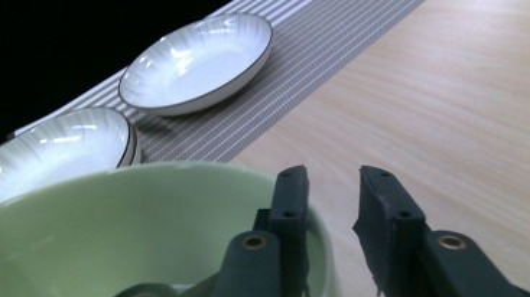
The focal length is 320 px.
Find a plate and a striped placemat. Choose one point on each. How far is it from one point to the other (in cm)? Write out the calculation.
Plate: pixel (202, 61), depth: about 40.2 cm
Striped placemat: pixel (325, 29), depth: about 37.6 cm
Offset in the image plane: about 15.9 cm
Depth offset = 40.2 - 37.6 = 2.6 cm
Total distance = sqrt(offset in the image plane^2 + depth offset^2) = sqrt(15.9^2 + 2.6^2) = 16.1 cm
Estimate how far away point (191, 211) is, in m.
0.175
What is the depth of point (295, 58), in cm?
35.0
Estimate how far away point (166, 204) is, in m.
0.175
